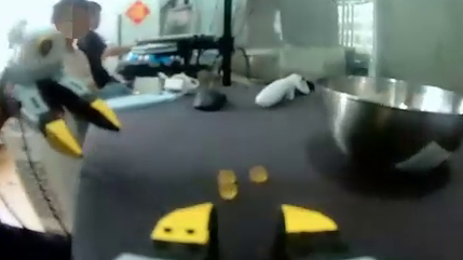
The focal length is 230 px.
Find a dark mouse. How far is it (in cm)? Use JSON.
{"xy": [207, 99], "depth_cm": 45.5}
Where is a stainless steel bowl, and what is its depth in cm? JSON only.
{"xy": [404, 126], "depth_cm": 14.2}
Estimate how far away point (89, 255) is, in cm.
9.9
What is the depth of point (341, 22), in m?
0.713
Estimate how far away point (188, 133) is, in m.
0.332
